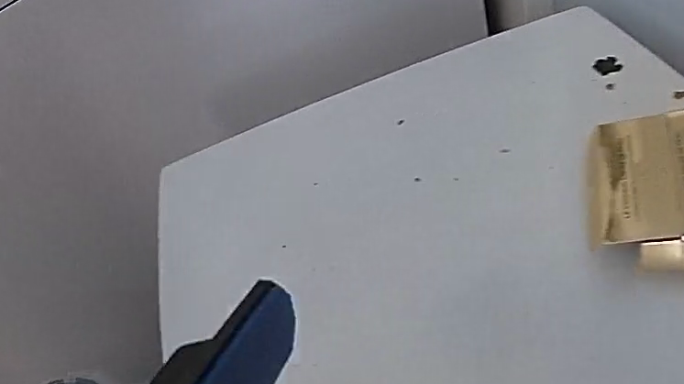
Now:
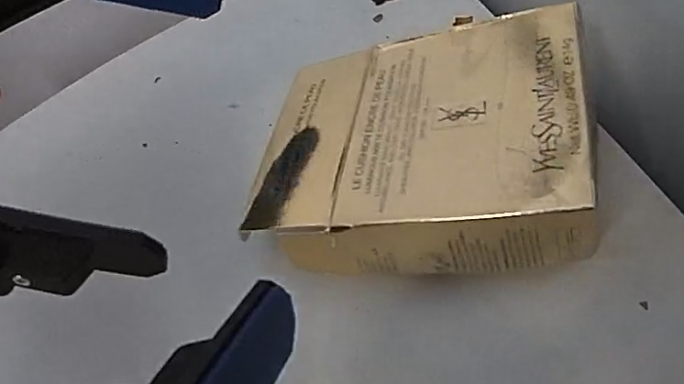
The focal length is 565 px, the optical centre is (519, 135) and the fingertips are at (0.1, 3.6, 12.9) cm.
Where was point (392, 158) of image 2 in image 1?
out of view
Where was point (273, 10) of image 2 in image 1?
[503, 72]
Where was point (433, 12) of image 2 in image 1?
[652, 84]
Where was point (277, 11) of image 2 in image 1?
[507, 73]
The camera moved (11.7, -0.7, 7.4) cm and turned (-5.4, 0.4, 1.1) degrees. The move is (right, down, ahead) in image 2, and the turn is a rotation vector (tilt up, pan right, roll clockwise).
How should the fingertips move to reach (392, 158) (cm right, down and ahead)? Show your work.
Match in image 1: out of view, so can't triangulate
Depth ≈ 15.8 cm
Right of the camera = (x - centre x) * depth / focal length = (392 - 519) * 15.8 / 565 = -3.6 cm
Down from the camera = (y - centre y) * depth / focal length = (158 - 135) * 15.8 / 565 = 0.6 cm
From the fingertips = (right, down, depth) - fingertips = (-3.6, 0.6, 15.8) - (0.1, 3.6, 12.9) = (-3.7, -3.0, 2.9) cm
Between the fingers? no
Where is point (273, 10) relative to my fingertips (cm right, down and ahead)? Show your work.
Match in image 1: (503, 72)
Lens distortion: too large to triangulate
Depth ≈ 27.6 cm
Right of the camera ≈ -13.1 cm
Down from the camera ≈ -6.7 cm
From the fingertips = (right, down, depth) - fingertips = (-13.1, -6.7, 27.6) - (0.1, 3.6, 12.9) = (-13.2, -10.3, 14.7) cm
Between the fingers? no
